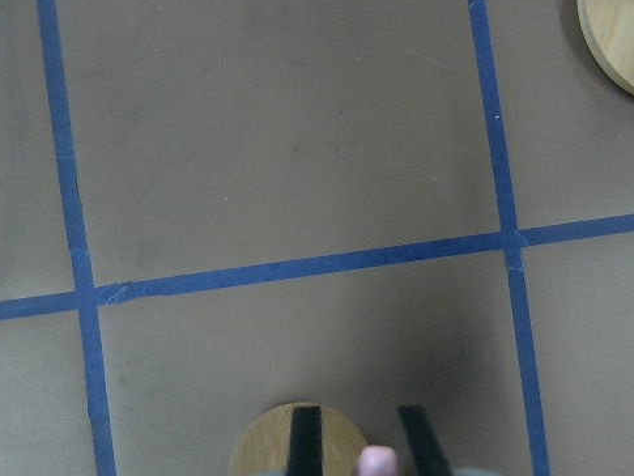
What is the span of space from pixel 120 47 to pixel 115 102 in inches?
1.19

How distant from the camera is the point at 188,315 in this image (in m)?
0.331

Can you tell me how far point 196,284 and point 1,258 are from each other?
0.340 ft

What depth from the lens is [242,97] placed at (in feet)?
1.092

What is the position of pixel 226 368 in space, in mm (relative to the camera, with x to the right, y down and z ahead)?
(-49, 71, 332)

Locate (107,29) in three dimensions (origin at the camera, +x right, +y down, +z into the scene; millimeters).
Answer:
(-114, -113, 327)

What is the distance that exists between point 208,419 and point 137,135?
0.159m

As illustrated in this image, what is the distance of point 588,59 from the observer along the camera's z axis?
348 millimetres

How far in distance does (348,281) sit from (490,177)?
100 millimetres

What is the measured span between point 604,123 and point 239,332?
239mm

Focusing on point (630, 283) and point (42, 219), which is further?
point (630, 283)

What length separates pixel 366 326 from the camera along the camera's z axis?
33.8 cm

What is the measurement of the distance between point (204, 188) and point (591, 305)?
22.8cm

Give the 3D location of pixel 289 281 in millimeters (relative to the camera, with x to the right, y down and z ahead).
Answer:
(-15, 24, 335)

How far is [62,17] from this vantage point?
1.067ft

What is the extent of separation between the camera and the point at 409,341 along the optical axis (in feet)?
1.116

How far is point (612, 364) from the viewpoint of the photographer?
1.147 ft

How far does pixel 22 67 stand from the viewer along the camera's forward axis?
1.062 feet

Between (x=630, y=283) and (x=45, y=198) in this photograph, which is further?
(x=630, y=283)

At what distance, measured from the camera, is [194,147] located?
1.085ft
